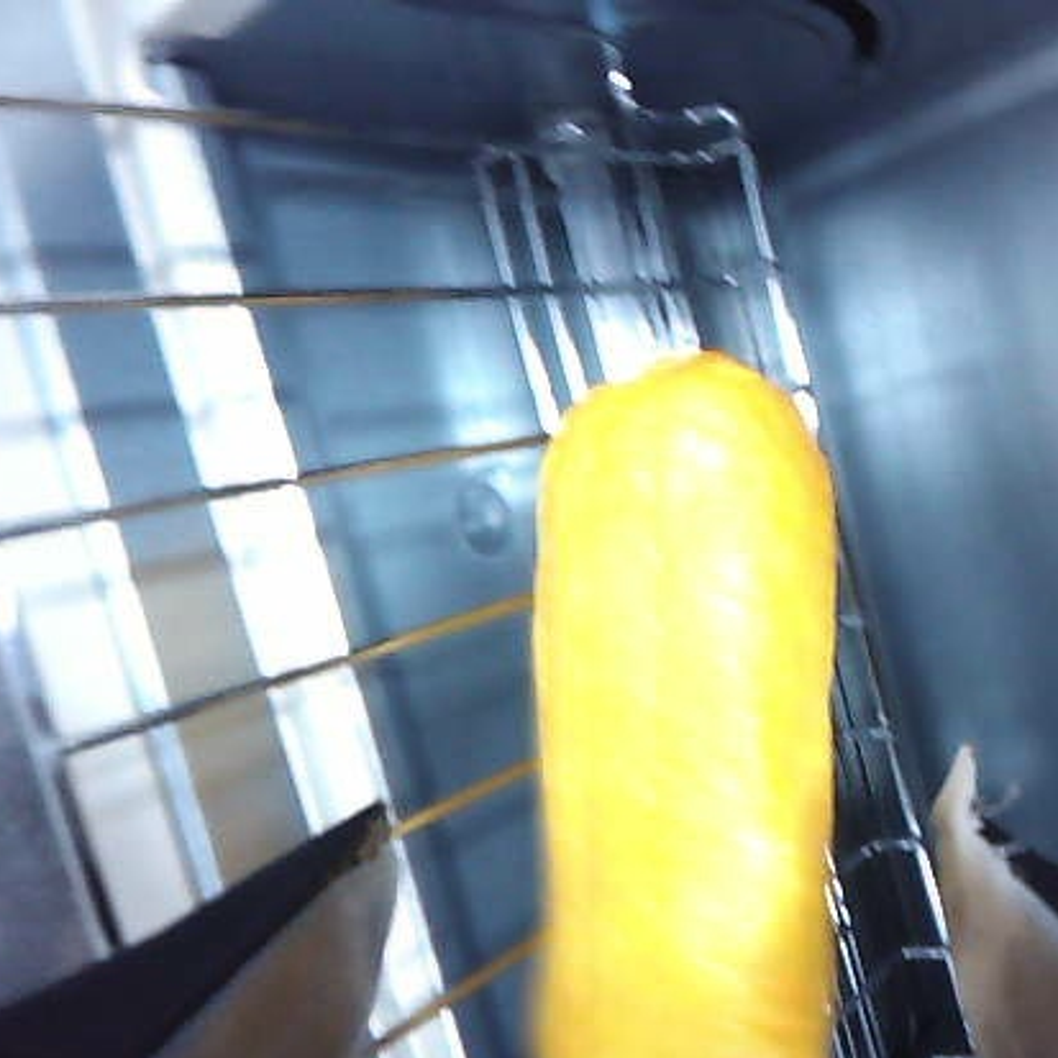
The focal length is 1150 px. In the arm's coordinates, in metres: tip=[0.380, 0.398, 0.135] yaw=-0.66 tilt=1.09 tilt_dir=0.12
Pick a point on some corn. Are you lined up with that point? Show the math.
Corn: at (682, 797)
Spot straight below the gripper: (675, 834)
Gap right in the image ≈ -0.015 m
Gap up in the image ≈ 0.001 m
Image right, in the arm's axes = (cos(yaw), sin(yaw)) = (cos(-0.66), sin(-0.66)) = (0.790, -0.613)
Image up, in the arm's axes = (-sin(yaw), cos(yaw)) = (0.613, 0.790)
Move = gap right * image right + gap up * image up = -0.015 * (0.790, -0.613) + 0.001 * (0.613, 0.790) = (-0.011, 0.010) m
Target = tip + move = (0.380, 0.398) + (-0.011, 0.010) = (0.369, 0.408) m
Length of the move = sqrt((-0.011)^2 + 0.010^2) = 0.015 m
Lined up (within 0.02 m)? 0.015 < 0.02, so yes
